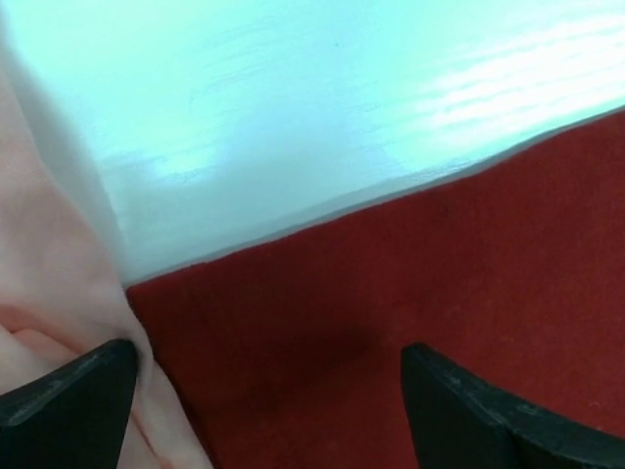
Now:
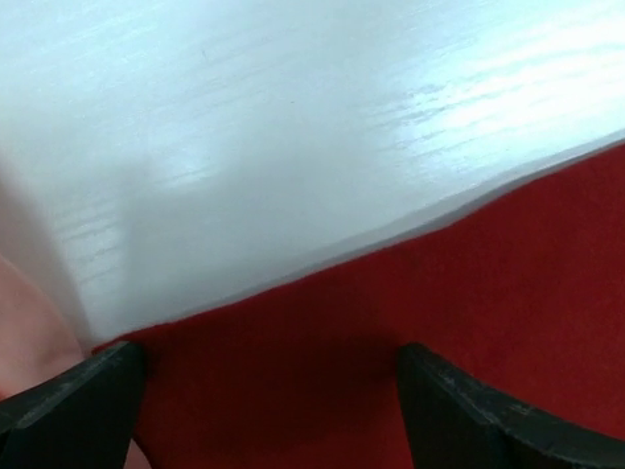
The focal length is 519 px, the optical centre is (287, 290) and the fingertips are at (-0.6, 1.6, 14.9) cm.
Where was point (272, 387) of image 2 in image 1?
[301, 327]
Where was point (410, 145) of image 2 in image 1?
[439, 97]
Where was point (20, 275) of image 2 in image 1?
[66, 200]
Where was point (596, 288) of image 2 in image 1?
[614, 241]
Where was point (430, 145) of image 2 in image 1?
[458, 98]
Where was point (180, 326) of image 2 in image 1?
[215, 267]
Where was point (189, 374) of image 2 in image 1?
[221, 311]
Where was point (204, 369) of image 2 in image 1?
[236, 307]
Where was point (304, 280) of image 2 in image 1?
[340, 221]
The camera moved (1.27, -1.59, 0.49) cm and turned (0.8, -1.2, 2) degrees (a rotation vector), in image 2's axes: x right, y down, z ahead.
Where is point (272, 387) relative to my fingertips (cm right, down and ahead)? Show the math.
Match in image 1: (301, 327)
Lens distortion: small
Without the rotation = (301, 327) rotated by (-0.8, 1.2, -2) degrees = (313, 334)
Parallax in y = 334 - 387 = -53 px
Pixels from centre = 334 - 290 = 44 px
Depth = (focal length * move down - pixels from centre * move ahead) / parallax = (519 * (-1.59) - 44 * 0.49) / (-53) = (-825.21 - 21.56) / (-53) = -846.77 / (-53) = 16.0 cm
Right of the camera = (x - centre x) * depth / focal length = (272 - 287) * 16.0 / 519 = -0.5 cm
Down from the camera = (y - centre y) * depth / focal length = (387 - 290) * 16.0 / 519 = 3.0 cm
Offset = (right, down, depth) - fingertips = (-0.5, 3.0, 16.0) - (-0.6, 1.6, 14.9) = (0.1, 1.4, 1.1) cm
Between the fingers? maybe
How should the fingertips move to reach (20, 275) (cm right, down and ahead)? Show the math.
Match in image 1: (66, 200)
Lens distortion: small
Without the rotation = (66, 200) rotated by (-0.8, 1.2, -2) degrees = (76, 216)
Parallax in y = 216 - 275 = -59 px
Pixels from centre = 216 - 290 = -74 px
Depth = (focal length * move down - pixels from centre * move ahead) / parallax = (519 * (-1.59) - (-74) * 0.49) / (-59) = (-825.21 - (-36.26)) / (-59) = -788.95 / (-59) = 13.4 cm
Right of the camera = (x - centre x) * depth / focal length = (20 - 287) * 13.4 / 519 = -6.9 cm
Down from the camera = (y - centre y) * depth / focal length = (275 - 290) * 13.4 / 519 = -0.4 cm
Offset = (right, down, depth) - fingertips = (-6.9, -0.4, 13.4) - (-0.6, 1.6, 14.9) = (-6.3, -2.0, -1.5) cm
Between the fingers? no
